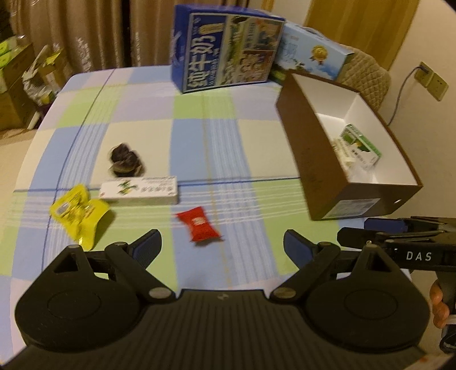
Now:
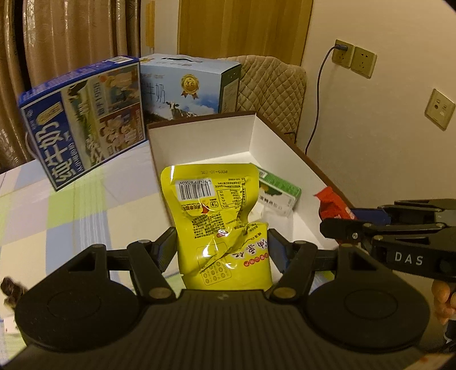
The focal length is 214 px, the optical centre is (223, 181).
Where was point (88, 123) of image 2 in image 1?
[235, 50]
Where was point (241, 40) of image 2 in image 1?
[352, 34]
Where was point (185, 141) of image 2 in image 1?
[307, 92]
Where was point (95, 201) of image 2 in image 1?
[225, 110]
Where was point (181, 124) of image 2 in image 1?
[310, 78]
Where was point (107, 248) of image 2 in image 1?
[238, 146]
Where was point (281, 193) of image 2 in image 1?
[369, 150]
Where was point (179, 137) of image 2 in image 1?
[305, 87]
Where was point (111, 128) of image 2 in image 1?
[248, 61]
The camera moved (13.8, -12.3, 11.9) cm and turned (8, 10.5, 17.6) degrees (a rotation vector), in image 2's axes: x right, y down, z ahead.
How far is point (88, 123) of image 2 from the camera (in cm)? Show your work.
Same point in image 1: (235, 50)
Lens distortion: too large to triangulate
Estimated depth ≈ 37.7 cm
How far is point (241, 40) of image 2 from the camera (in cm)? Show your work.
Same point in image 1: (352, 34)
Lens distortion: too large to triangulate
Estimated depth ≈ 56.7 cm
